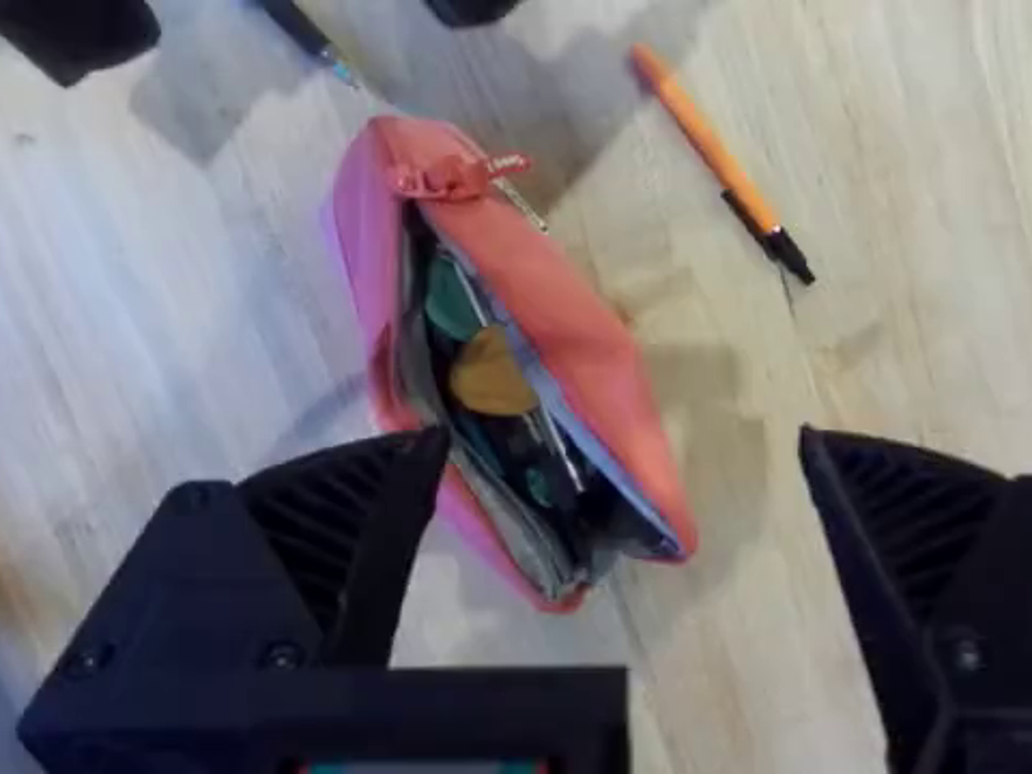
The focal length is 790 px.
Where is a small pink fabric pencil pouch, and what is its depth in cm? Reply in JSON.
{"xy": [424, 213], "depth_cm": 28.4}
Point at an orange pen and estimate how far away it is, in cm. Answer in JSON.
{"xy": [744, 201], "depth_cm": 39.0}
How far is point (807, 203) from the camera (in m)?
0.403
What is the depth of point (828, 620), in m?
0.424
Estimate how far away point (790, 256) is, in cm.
39.5
